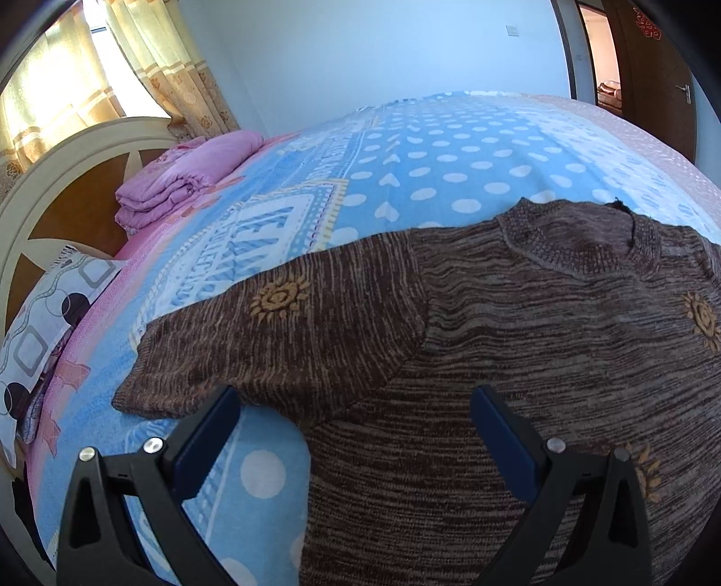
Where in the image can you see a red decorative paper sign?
(645,28)

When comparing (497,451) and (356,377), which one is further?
(356,377)

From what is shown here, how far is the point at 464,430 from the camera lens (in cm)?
11.5

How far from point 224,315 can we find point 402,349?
0.164 meters

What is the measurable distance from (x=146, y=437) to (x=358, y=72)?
2135 millimetres

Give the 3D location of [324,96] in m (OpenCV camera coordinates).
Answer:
(-0.201, -1.526, 1.561)

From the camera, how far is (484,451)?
10.5 centimetres

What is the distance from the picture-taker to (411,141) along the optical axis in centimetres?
41.8

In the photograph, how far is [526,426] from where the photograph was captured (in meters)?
0.069

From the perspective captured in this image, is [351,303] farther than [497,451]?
Yes

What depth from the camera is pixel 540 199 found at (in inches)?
8.53

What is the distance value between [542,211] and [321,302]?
20.6 cm

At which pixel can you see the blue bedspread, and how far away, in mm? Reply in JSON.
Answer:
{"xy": [288, 235], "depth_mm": 299}

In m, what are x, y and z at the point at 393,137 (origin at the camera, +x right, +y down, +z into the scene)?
(0.080, -0.331, 0.461)

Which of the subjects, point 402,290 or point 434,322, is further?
point 402,290

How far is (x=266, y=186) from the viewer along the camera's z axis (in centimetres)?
46.2

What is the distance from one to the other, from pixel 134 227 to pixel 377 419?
106.1cm

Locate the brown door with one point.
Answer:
(653, 76)

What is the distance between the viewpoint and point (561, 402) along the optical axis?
0.338 feet

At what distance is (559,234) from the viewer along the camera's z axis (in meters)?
0.167
